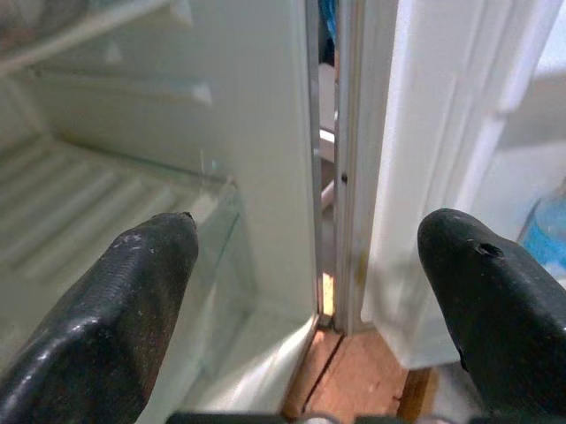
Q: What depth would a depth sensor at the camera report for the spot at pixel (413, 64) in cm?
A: 21.8cm.
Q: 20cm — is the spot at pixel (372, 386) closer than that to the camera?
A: No.
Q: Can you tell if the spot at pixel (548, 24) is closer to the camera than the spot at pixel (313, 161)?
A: Yes.
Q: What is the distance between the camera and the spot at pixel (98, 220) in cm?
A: 31.3cm.
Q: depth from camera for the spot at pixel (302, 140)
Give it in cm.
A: 30.2cm.
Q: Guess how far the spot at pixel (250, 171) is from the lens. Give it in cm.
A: 34.8cm.
